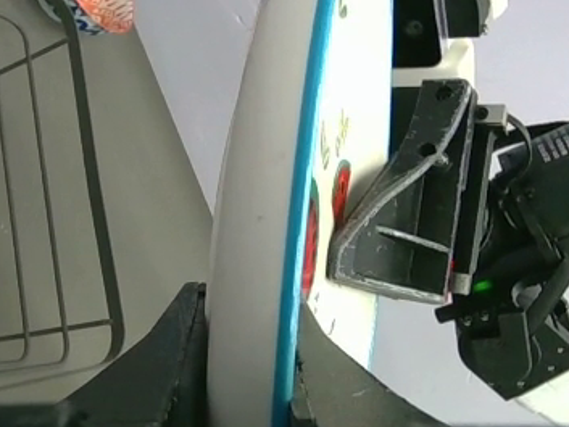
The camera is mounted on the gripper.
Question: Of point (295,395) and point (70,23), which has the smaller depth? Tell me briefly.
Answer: Looks like point (295,395).

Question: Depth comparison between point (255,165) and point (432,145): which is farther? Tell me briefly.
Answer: point (432,145)

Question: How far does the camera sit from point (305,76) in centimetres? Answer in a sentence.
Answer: It's roughly 9.2cm from the lens.

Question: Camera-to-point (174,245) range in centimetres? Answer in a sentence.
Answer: That's 68.8cm.

